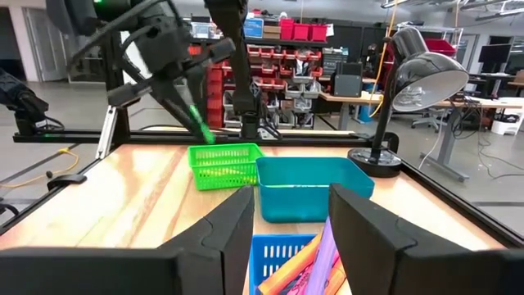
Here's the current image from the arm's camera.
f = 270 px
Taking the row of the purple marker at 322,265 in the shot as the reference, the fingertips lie above it.
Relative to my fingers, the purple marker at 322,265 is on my right.
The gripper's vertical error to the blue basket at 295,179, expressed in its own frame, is 7in down.
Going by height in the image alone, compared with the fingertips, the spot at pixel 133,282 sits lower.
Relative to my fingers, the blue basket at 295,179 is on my right.
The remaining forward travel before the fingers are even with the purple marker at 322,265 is 4in.
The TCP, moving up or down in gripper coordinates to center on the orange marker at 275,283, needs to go 6in down.
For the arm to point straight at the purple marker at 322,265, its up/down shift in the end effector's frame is 6in down.
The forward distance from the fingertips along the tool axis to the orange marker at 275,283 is 4in.
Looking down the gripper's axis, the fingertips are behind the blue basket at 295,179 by 14in.
